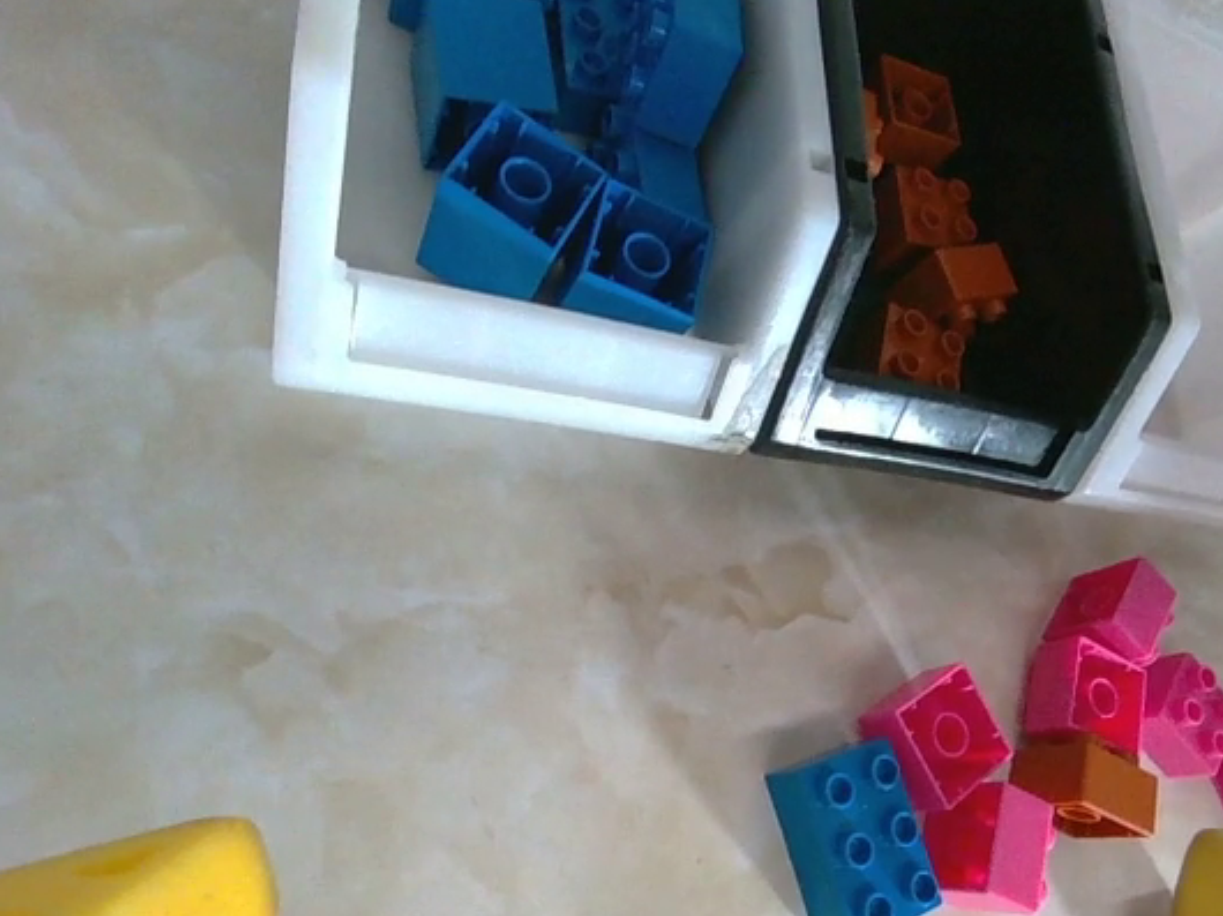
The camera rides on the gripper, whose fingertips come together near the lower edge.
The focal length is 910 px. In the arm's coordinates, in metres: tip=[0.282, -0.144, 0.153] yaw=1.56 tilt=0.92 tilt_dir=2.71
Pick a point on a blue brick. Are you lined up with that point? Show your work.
Blue brick: at (852, 841)
Going straight down, the gripper lands at: (433, 875)
Offset right in the picture ≈ 0.103 m
Offset up in the picture ≈ 0.009 m
Picture right, in the arm's axes = (cos(yaw), sin(yaw)) = (cos(1.56), sin(1.56)) = (0.011, 1.000)
Picture up, in the arm's axes = (-sin(yaw), cos(yaw)) = (-1.000, 0.011)
Move = offset right * picture right + offset up * picture up = 0.103 * (0.011, 1.000) + 0.009 * (-1.000, 0.011) = (-0.008, 0.103) m
New position = tip + move = (0.282, -0.144) + (-0.008, 0.103) = (0.274, -0.041) m
Length of the move = sqrt((-0.008)^2 + 0.103^2) = 0.103 m
Lined up (within 0.02 m)? 0.103 >= 0.02, so no
